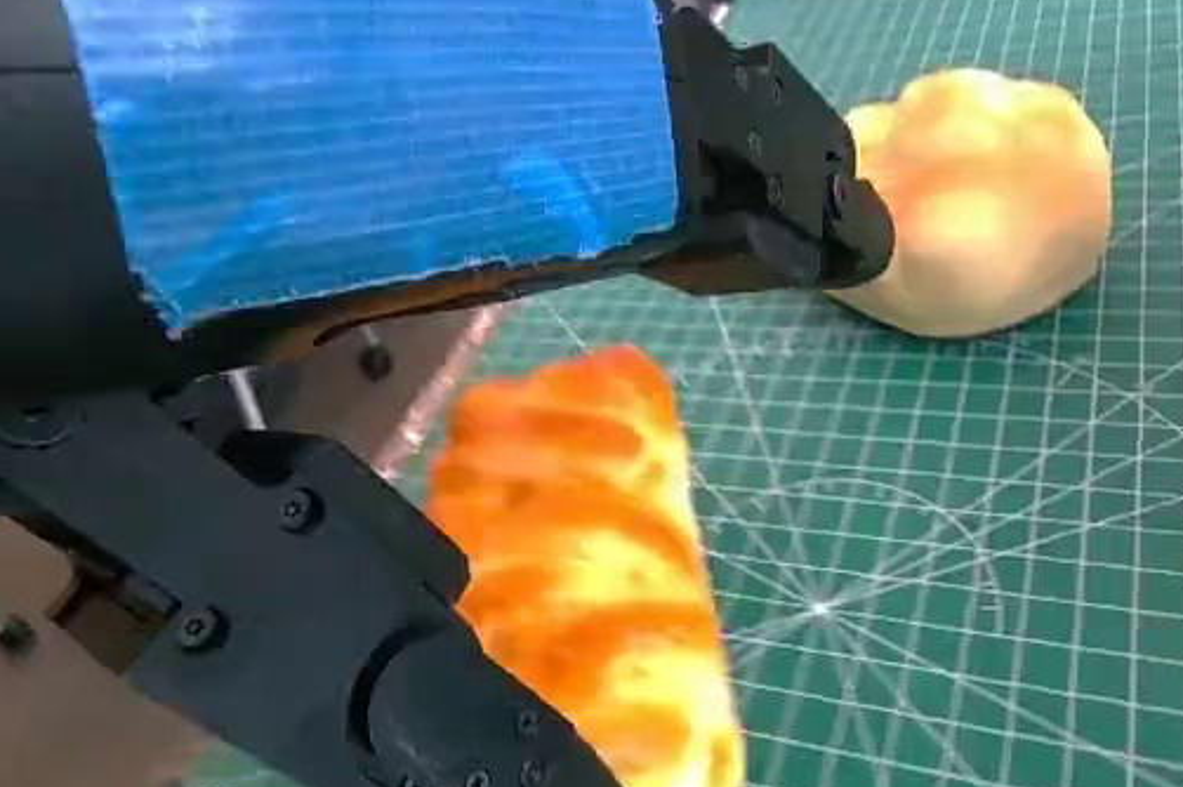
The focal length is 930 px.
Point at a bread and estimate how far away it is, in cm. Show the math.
Location: (988, 166)
Opposite edges: (968, 336), (985, 70)
Span in the image = sqrt((985 - 968)^2 + (336 - 70)^2) = 267 px
Real span: about 6.6 cm
Depth = focal length * real span / span in the image = 930 * 6.6 / 267 = 23.0 cm
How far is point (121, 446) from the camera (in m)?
0.070
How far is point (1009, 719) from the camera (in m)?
0.161
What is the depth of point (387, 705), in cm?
8.5
